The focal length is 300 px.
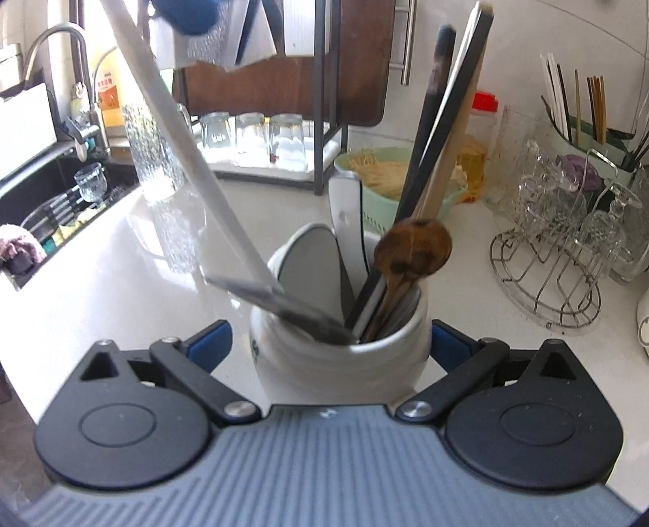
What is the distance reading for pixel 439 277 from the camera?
0.294 metres

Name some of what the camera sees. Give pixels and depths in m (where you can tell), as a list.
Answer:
- white-handled utensil [182, 142]
- white ceramic jar [336, 357]: 0.091 m
- white ceramic spoon [312, 267]
- wooden spoon [413, 247]
- sink [48, 202]

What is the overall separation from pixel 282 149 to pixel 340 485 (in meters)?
0.450

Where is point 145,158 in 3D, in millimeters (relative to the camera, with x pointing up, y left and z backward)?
(143, 276, -371)

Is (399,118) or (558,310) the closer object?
(558,310)

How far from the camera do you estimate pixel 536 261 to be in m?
0.311

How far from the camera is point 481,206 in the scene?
0.409 metres

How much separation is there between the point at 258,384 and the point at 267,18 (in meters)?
0.418

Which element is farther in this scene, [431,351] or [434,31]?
[434,31]

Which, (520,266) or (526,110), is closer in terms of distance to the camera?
(520,266)

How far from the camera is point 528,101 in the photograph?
1.167 feet

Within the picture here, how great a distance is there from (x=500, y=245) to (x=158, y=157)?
0.490 metres

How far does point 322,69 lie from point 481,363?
1.144ft

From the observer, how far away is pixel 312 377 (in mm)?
94

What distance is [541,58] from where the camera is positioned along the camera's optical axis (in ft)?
0.907

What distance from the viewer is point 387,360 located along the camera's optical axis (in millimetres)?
96

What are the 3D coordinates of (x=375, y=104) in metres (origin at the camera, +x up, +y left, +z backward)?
(0.215, -0.066, -0.390)

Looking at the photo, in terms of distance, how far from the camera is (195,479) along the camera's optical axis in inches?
1.34
